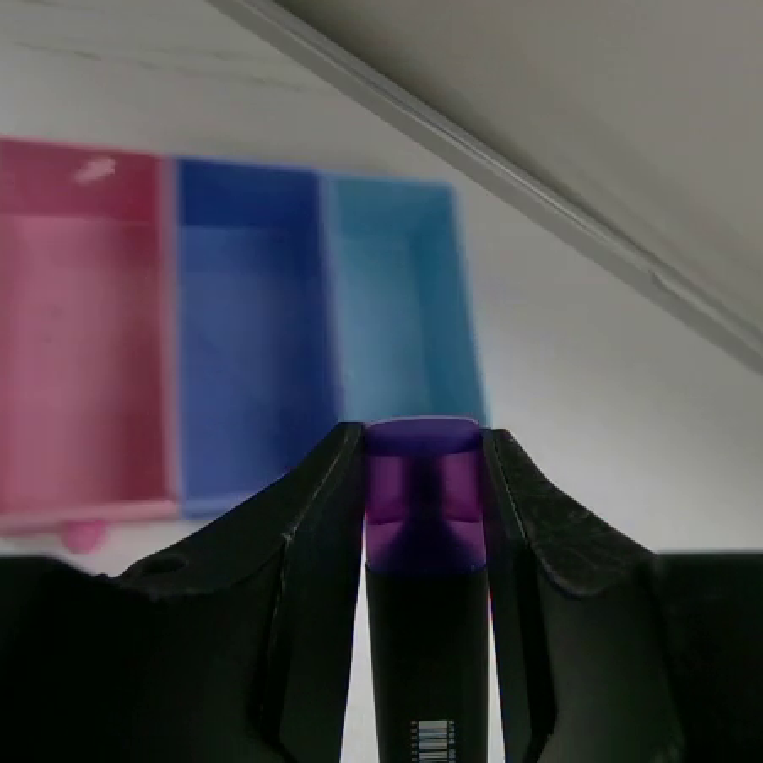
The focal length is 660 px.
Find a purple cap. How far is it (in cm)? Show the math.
Location: (424, 459)
Edge pixels: (423, 417), (426, 574)
Size in the image = sqrt((426 - 423)^2 + (574 - 417)^2) = 157 px
Physical size: about 3.2 cm
Depth = focal length * physical size / size in the image = 660 * 3.2 / 157 = 13.5 cm
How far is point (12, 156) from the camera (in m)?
0.294
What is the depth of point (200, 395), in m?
0.347
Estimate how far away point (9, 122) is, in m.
0.358
